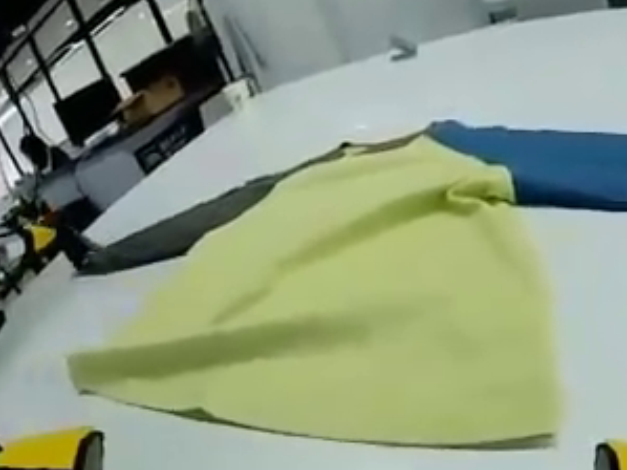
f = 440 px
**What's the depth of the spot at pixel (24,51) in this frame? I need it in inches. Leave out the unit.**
169.1

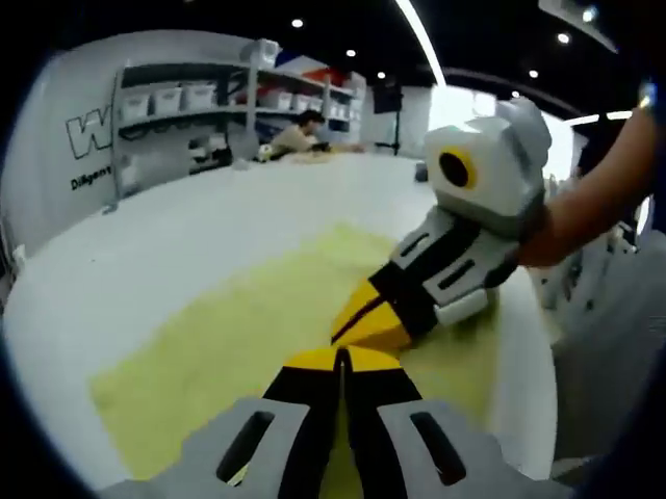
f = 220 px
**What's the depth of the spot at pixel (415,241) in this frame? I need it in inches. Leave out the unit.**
6.1

